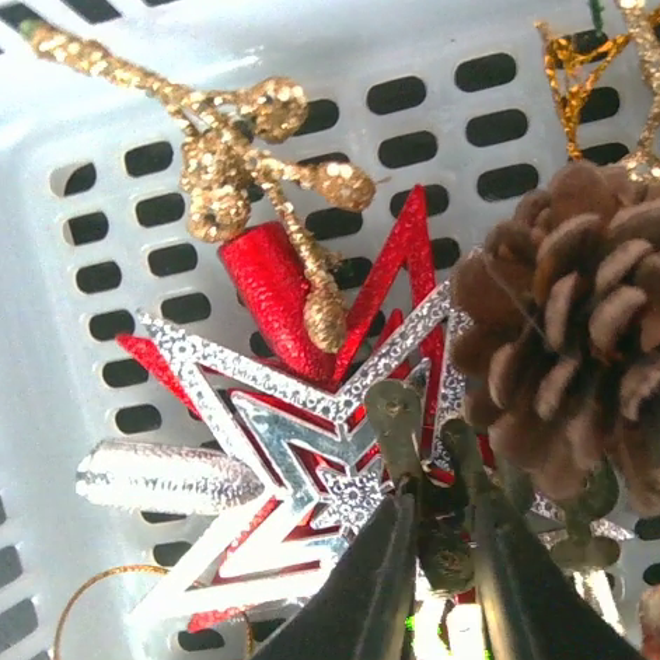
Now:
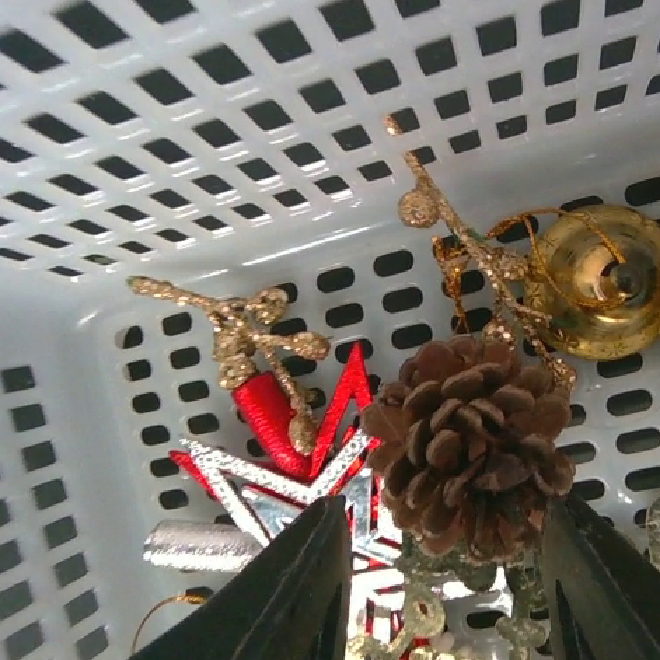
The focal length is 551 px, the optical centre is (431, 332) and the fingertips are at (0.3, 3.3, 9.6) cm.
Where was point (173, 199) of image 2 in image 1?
out of view
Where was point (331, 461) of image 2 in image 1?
[367, 359]
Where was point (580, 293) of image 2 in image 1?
out of view
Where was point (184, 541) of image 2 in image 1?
[139, 469]
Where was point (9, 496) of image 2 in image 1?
out of view
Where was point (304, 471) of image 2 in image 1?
[325, 372]
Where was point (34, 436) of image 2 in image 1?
out of view
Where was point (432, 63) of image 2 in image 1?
out of view
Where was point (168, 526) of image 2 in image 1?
[115, 446]
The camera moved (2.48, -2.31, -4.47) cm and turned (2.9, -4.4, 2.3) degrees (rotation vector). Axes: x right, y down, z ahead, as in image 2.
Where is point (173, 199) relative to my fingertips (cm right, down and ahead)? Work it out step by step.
Same point in image 1: out of view, so can't triangulate
Depth by eye: about 11.6 cm
Right of the camera = (x - centre x) * depth / focal length = (173 - 431) * 11.6 / 551 = -5.4 cm
Down from the camera = (y - centre y) * depth / focal length = (199 - 332) * 11.6 / 551 = -2.8 cm
Offset = (right, down, depth) - fingertips = (-5.4, -2.8, 11.6) - (0.3, 3.3, 9.6) = (-5.7, -6.1, 2.0) cm
Between the fingers? no
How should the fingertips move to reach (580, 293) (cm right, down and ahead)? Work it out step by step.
Same point in image 1: out of view, so can't triangulate
Depth by eye: about 11.1 cm
Right of the camera = (x - centre x) * depth / focal length = (580 - 431) * 11.1 / 551 = 3.0 cm
Down from the camera = (y - centre y) * depth / focal length = (293 - 332) * 11.1 / 551 = -0.8 cm
Offset = (right, down, depth) - fingertips = (3.0, -0.8, 11.1) - (0.3, 3.3, 9.6) = (2.7, -4.1, 1.5) cm
Between the fingers? no
